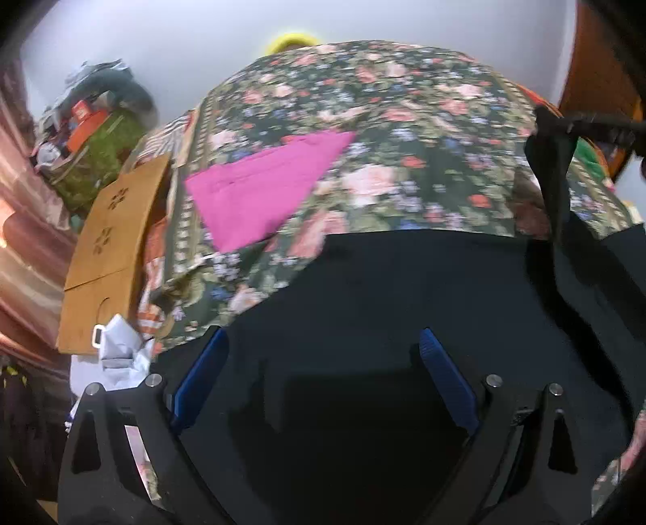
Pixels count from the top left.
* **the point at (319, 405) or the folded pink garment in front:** the point at (319, 405)
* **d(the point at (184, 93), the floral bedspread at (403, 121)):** 1397mm
